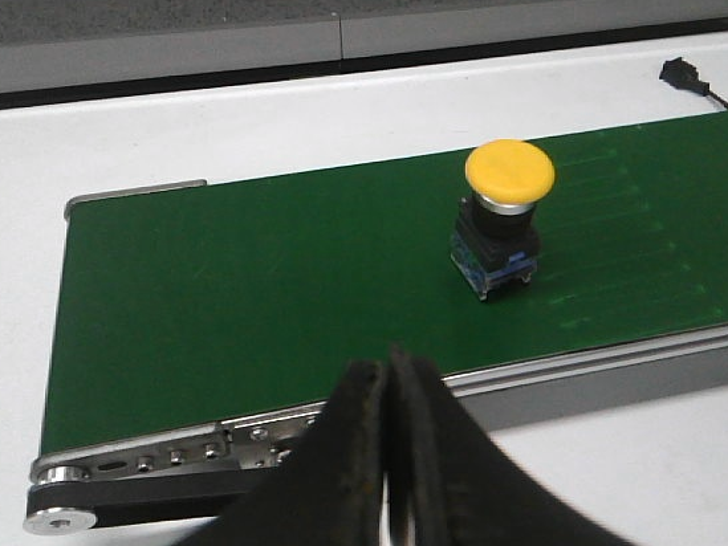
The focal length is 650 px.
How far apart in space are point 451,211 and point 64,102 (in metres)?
0.354

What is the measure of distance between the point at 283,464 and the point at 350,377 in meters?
0.031

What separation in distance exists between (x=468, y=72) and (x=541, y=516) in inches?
20.66

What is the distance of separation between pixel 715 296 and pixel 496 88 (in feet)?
0.910

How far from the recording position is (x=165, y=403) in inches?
11.73

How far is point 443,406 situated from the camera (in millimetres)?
98

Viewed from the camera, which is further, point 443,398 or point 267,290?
point 267,290

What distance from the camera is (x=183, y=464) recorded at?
29.4cm

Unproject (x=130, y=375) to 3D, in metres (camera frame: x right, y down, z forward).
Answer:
(-0.107, 0.047, 0.307)

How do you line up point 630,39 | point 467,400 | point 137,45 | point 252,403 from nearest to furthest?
point 252,403 → point 467,400 → point 137,45 → point 630,39

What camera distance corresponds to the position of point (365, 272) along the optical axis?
341 millimetres

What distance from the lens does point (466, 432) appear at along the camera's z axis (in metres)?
0.089

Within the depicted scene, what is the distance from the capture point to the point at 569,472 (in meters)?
0.344

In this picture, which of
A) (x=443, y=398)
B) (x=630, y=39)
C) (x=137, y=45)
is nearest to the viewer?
(x=443, y=398)

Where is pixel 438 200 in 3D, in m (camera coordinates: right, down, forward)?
(0.043, -0.041, 0.369)

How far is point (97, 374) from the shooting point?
0.308 metres

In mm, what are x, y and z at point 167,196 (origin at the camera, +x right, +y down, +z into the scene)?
(-112, -44, 376)

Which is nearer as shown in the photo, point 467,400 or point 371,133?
point 467,400

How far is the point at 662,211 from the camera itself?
36.1cm

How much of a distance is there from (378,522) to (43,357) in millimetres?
365

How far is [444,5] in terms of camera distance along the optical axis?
0.516 meters

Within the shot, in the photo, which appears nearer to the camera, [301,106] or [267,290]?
[267,290]

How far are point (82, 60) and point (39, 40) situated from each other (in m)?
0.032
